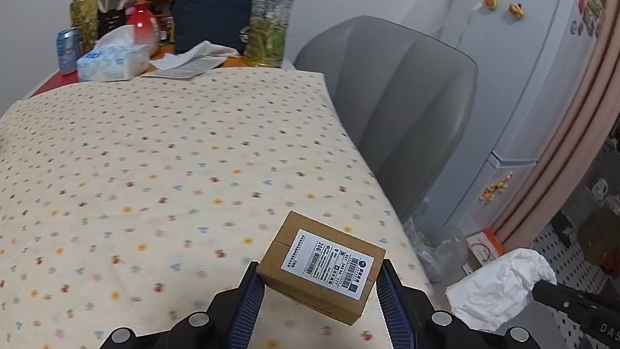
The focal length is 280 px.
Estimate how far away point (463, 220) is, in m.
1.07
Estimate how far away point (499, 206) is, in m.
1.16
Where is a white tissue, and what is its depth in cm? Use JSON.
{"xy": [493, 294], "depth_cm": 17.7}
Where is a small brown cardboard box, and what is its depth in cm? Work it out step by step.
Location: (335, 277)
Endpoints: (270, 246), (371, 289)
Size in the image = sqrt((371 - 270)^2 + (289 - 246)^2) = 110 px
Real size ≈ 4.4 cm
Distance from the camera = focal length * real size / size in the image = 280 * 4.4 / 110 = 11.2 cm
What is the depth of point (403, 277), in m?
0.22
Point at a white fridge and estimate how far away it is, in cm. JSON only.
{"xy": [531, 61], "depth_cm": 63.3}
